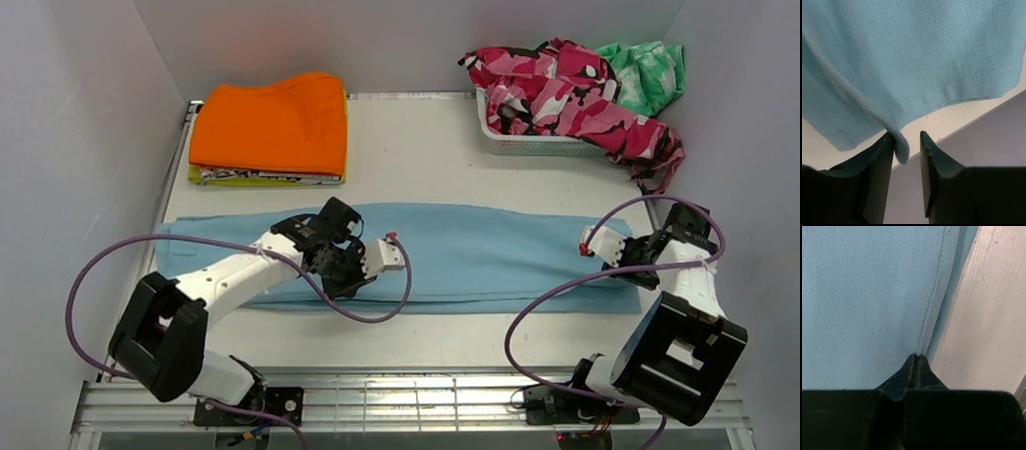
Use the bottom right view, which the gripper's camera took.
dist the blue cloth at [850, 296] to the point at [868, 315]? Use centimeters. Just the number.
2
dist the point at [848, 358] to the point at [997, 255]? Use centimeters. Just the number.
17
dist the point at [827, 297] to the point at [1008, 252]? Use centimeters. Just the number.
16
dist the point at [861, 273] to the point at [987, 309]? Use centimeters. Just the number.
12
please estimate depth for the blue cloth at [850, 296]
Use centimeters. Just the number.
16
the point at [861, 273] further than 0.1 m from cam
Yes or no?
yes
